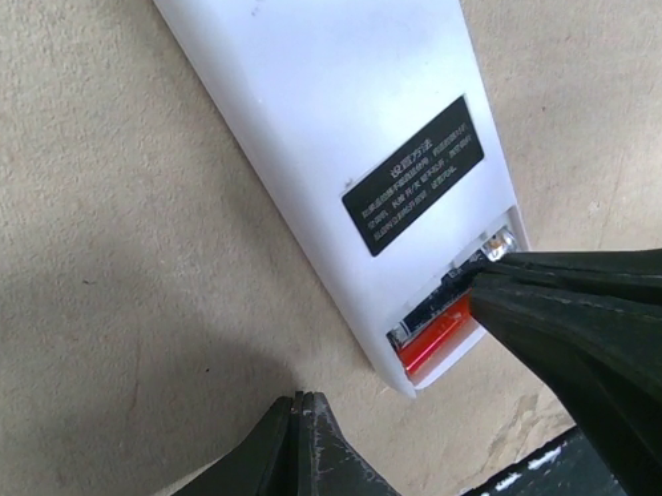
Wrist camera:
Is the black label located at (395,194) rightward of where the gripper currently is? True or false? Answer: true
